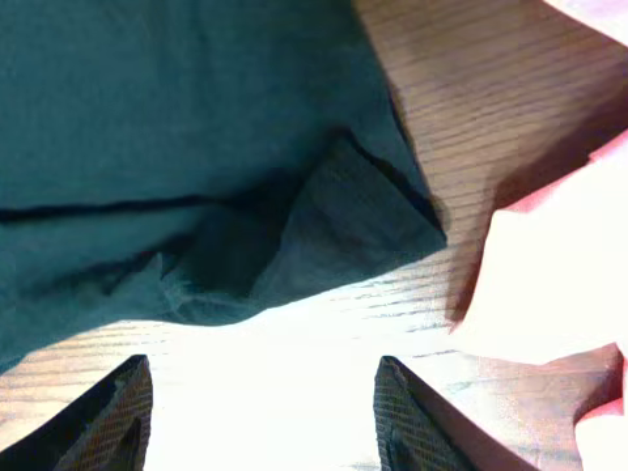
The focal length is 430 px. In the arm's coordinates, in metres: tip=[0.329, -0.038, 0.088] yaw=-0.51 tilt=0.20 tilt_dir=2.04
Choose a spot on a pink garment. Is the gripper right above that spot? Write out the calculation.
Pink garment: at (582, 283)
Going straight down, the gripper lands at: (298, 252)
Gap right in the image ≈ 0.105 m
Gap up in the image ≈ -0.002 m
Image right, in the arm's axes = (cos(yaw), sin(yaw)) = (cos(-0.51), sin(-0.51)) = (0.873, -0.488)
Image up, in the arm's axes = (-sin(yaw), cos(yaw)) = (0.488, 0.873)
Move = gap right · image right + gap up · image up = 0.105 · (0.873, -0.488) + (-0.002) · (0.488, 0.873) = (0.091, -0.053) m
Goal = tip + move = (0.329, -0.038) + (0.091, -0.053) = (0.420, -0.091) m
Length of the move = √(0.091² + (-0.053)²) = 0.105 m
Lined up (within 0.02 m)? 0.105 ≥ 0.02, so no
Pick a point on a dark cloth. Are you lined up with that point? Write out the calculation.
Dark cloth: at (131, 161)
Going straight down, the gripper lands at: (298, 252)
Gap right in the image ≈ -0.078 m
Gap up in the image ≈ 0.033 m
Image right, in the arm's axes = (cos(yaw), sin(yaw)) = (cos(-0.51), sin(-0.51)) = (0.873, -0.488)
Image up, in the arm's axes = (-sin(yaw), cos(yaw)) = (0.488, 0.873)
Move = gap right · image right + gap up · image up = -0.078 · (0.873, -0.488) + 0.033 · (0.488, 0.873) = (-0.052, 0.067) m
Goal = tip + move = (0.329, -0.038) + (-0.052, 0.067) = (0.277, 0.029) m
Length of the move = √((-0.052)² + 0.067²) = 0.085 m
Lined up (within 0.02 m)? 0.085 ≥ 0.02, so no
